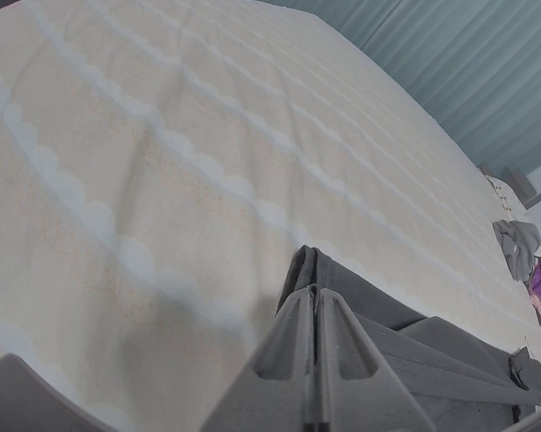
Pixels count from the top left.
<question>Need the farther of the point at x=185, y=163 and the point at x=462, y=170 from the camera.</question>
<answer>The point at x=462, y=170.</answer>
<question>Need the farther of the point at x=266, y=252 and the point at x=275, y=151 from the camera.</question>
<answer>The point at x=275, y=151.</answer>
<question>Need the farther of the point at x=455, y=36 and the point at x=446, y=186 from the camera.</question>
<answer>The point at x=455, y=36.</answer>
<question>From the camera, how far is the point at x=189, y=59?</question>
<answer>206 mm.</answer>
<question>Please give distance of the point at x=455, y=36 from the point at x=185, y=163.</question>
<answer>1595 mm.</answer>
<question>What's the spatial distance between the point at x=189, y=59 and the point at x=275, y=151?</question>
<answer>150 mm.</answer>
